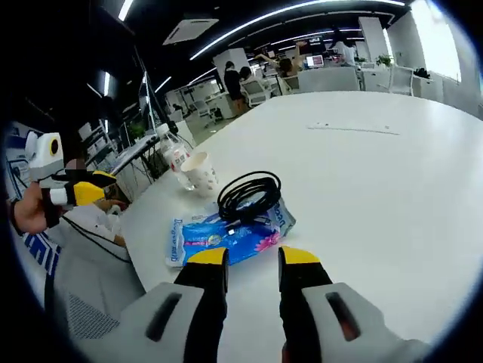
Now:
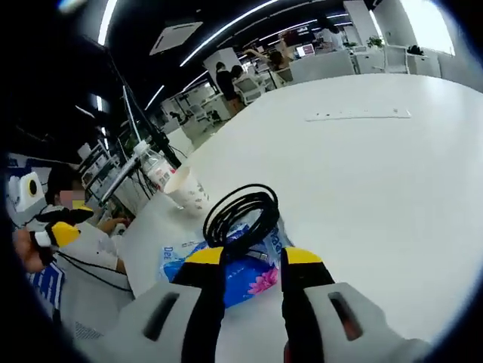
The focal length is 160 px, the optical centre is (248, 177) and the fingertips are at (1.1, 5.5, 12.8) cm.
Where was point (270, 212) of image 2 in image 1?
[273, 193]
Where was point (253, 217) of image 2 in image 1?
[259, 196]
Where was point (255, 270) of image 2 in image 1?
[259, 235]
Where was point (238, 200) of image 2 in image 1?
[246, 184]
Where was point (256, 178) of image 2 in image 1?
[262, 169]
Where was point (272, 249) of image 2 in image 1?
[275, 217]
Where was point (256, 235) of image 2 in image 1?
[261, 207]
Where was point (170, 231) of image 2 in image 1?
[180, 206]
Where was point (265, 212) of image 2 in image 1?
[269, 193]
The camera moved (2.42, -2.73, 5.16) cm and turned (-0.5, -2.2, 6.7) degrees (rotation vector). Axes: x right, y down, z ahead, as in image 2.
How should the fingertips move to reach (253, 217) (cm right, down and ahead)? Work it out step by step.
Same point in image 1: (259, 196)
Lens distortion: small
Corrected for the turn = (259, 196) rotated by (0.5, 2.2, -6.7) degrees = (267, 193)
Parallax in y = 193 - 217 = -24 px
Pixels from centre = 193 - 177 = 16 px
Depth = (focal length * move down - pixels from centre * move ahead) / parallax = (160 * (-2.73) - 16 * 5.16) / (-24) = (-436.8 - 82.56) / (-24) = -519.36 / (-24) = 21.6 cm
Right of the camera = (x - centre x) * depth / focal length = (253 - 248) * 21.6 / 160 = 0.7 cm
Down from the camera = (y - centre y) * depth / focal length = (217 - 177) * 21.6 / 160 = 5.4 cm
Offset = (right, down, depth) - fingertips = (0.7, 5.4, 21.6) - (1.1, 5.5, 12.8) = (-0.4, -0.1, 8.8) cm
Between the fingers? no
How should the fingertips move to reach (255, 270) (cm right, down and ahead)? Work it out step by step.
Same point in image 1: (259, 235)
Lens distortion: too large to triangulate
Depth: about 13.7 cm
Right of the camera: about 0.7 cm
Down from the camera: about 9.1 cm
Offset = (right, down, depth) - fingertips = (0.7, 9.1, 13.7) - (1.1, 5.5, 12.8) = (-0.4, 3.6, 0.9) cm
Between the fingers? no
